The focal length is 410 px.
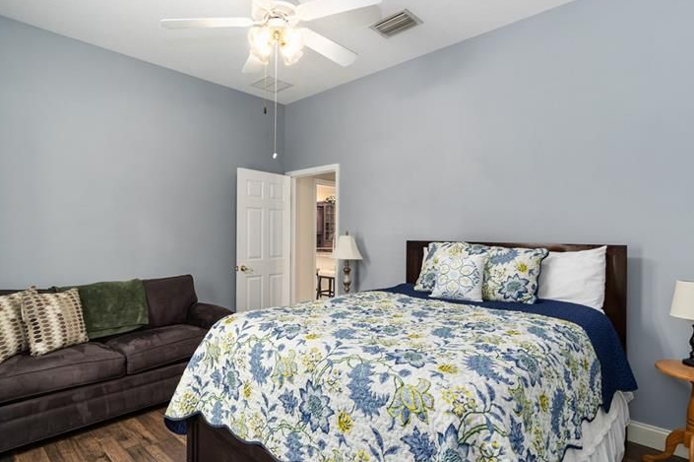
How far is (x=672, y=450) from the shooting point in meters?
2.44

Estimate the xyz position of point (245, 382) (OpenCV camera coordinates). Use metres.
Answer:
(-0.46, 0.68, 1.84)

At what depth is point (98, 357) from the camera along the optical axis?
275 cm

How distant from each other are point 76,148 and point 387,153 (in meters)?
2.87

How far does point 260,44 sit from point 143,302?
7.92ft

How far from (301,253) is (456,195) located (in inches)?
107

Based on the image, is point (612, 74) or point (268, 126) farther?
point (268, 126)

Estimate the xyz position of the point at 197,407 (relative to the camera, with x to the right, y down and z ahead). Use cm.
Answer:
(-76, 88, 203)

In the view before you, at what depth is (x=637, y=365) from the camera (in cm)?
279

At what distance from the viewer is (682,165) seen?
8.71ft

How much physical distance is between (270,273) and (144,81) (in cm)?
245

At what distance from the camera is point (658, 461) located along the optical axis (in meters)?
2.53

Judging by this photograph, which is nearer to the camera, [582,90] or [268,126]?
[582,90]

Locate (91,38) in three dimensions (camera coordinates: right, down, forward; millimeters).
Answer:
(-2233, -1667, 3475)

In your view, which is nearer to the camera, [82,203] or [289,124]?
[82,203]

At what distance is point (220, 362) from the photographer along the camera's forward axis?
2.00 metres

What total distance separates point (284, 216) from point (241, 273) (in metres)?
0.92

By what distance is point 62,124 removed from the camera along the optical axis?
3.40 meters

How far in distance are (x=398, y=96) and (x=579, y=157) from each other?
5.85ft

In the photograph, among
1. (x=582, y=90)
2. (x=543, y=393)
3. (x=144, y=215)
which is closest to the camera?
(x=543, y=393)

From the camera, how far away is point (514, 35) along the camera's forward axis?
132 inches

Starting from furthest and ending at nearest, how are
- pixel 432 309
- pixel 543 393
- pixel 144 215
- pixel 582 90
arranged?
pixel 144 215 → pixel 582 90 → pixel 432 309 → pixel 543 393

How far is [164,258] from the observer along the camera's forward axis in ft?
13.5
